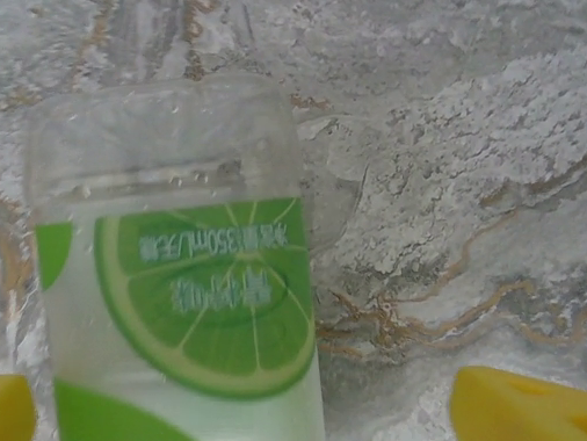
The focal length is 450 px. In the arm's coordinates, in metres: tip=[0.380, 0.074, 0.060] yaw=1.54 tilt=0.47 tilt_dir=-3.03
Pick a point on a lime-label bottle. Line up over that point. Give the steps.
Lime-label bottle: at (183, 326)
Where the gripper would land: (242, 392)
Error right in the image ~ -0.009 m
Error up in the image ~ 0.017 m
Image right, in the arm's axes = (cos(yaw), sin(yaw)) = (cos(1.54), sin(1.54)) = (0.031, 1.000)
Image up, in the arm's axes = (-sin(yaw), cos(yaw)) = (-1.000, 0.031)
Move = error right * image right + error up * image up = -0.009 * (0.031, 1.000) + 0.017 * (-1.000, 0.031) = (-0.017, -0.008) m
New position = tip + move = (0.380, 0.074) + (-0.017, -0.008) = (0.363, 0.066) m
Length of the move = sqrt((-0.017)**2 + (-0.008)**2) = 0.019 m
Lined up already (within 0.02 m)? 0.019 < 0.02, so yes
